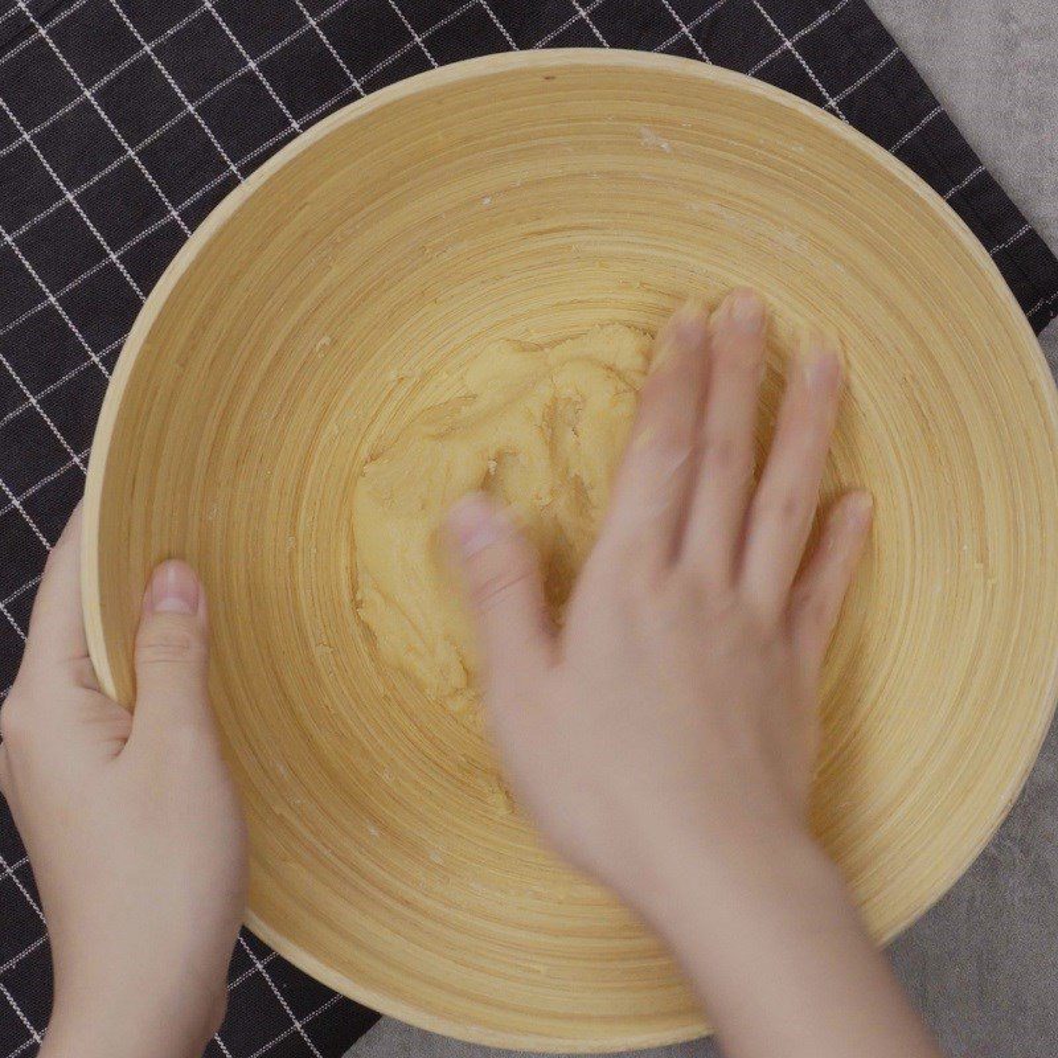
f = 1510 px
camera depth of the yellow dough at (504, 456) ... 43.6 cm
